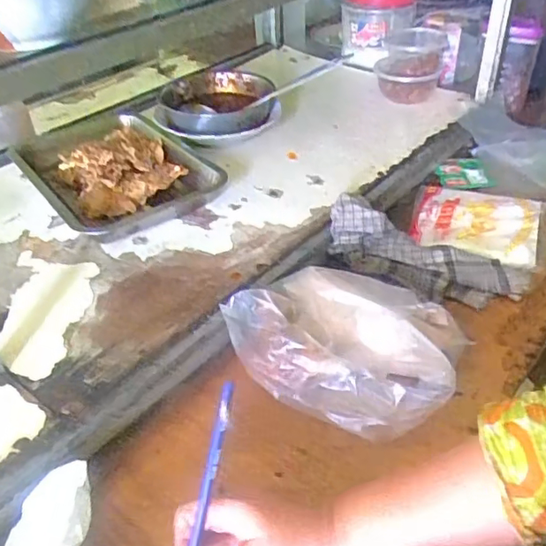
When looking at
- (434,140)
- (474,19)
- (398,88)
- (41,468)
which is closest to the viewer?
(41,468)

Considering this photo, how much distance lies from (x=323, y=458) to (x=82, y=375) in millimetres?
233

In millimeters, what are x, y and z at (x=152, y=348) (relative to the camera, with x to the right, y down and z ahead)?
(-117, 73, 552)

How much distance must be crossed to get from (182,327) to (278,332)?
0.107 metres

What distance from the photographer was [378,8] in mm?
1060

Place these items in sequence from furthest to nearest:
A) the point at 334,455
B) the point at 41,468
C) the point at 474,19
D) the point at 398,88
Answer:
the point at 474,19 → the point at 398,88 → the point at 334,455 → the point at 41,468

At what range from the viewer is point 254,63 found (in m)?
1.105

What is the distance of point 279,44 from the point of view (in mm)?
1167

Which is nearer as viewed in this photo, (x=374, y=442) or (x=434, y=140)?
(x=374, y=442)

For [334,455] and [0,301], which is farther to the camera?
[0,301]

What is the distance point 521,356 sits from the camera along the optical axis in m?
0.569

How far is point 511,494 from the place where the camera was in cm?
36.5

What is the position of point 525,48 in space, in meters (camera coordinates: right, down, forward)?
(0.423, -0.377, 0.953)

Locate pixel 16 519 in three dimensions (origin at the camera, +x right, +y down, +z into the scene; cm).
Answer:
(-20.0, 19.2, 44.2)

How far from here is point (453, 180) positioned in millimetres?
834

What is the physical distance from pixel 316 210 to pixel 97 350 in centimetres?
32.2

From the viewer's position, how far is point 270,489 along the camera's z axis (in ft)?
1.598

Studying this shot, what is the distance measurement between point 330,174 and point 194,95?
0.285 meters

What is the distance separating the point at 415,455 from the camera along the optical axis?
0.499m

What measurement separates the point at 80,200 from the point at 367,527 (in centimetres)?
53.9

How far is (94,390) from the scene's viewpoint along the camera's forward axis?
1.681 feet

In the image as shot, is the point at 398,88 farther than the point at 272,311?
Yes

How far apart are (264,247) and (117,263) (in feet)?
0.557
